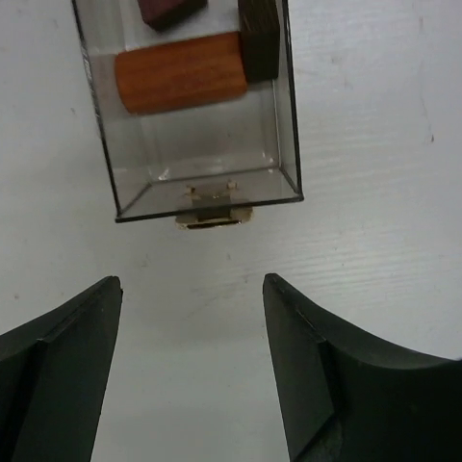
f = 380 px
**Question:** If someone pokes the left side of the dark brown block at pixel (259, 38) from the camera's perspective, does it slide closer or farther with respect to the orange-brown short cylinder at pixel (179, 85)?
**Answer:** farther

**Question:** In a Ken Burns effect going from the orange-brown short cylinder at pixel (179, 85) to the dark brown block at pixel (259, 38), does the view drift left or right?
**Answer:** right

